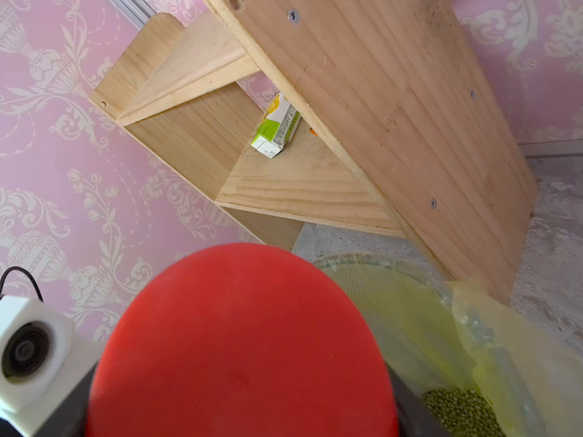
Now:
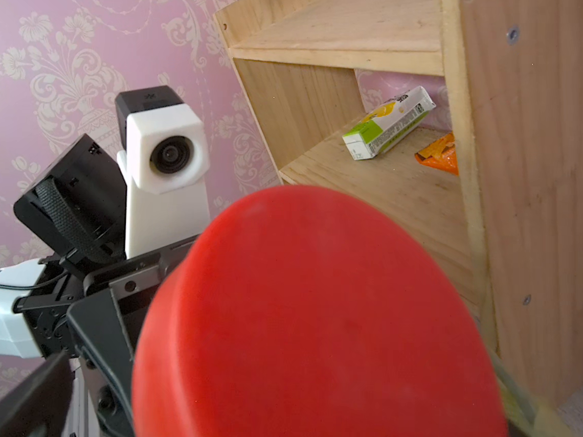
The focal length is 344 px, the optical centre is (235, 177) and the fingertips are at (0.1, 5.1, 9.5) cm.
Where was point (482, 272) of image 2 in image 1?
[383, 201]
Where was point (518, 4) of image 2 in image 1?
out of view
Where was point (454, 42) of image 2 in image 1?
[250, 43]
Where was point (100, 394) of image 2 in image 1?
out of view
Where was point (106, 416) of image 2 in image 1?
out of view
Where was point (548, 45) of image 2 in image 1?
[327, 9]
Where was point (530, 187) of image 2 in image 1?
[379, 117]
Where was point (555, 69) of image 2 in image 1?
[344, 23]
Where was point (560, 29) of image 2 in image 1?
out of view
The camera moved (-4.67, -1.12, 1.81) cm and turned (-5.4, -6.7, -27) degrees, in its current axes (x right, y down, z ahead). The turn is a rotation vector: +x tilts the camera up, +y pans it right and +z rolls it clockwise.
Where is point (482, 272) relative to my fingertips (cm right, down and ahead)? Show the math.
In image 1: (383, 201)
Lens distortion: small
Corrected for the turn = (383, 201) rotated by (5.4, 6.7, 27) degrees = (409, 247)
Shift in x = 409 − 482 = -73 px
Pixels from centre = 409 − 235 = 174 px
Depth = (focal length × move right − pixels from centre × move ahead) ÷ shift = (344 × (-4.67) − 174 × 1.81) ÷ (-73) = (-1606.48 − 314.94) ÷ (-73) = -1921.42 ÷ (-73) = 26.3 cm
Right of the camera ≈ 18.9 cm
Down from the camera ≈ 6.8 cm
Offset = (right, down, depth) − fingertips = (18.9, 6.8, 26.3) − (0.1, 5.1, 9.5) = (18.8, 1.7, 16.8) cm
Would closing now pinch that exact spot? no
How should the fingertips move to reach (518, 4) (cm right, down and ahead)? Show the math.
In image 1: out of view, so can't triangulate
Depth by eye ≈ 18.8 cm
Right of the camera ≈ 15.5 cm
Down from the camera ≈ -8.8 cm
Offset = (right, down, depth) − fingertips = (15.5, -8.8, 18.8) − (0.1, 5.1, 9.5) = (15.4, -13.9, 9.3) cm
Would closing now pinch that exact spot? no
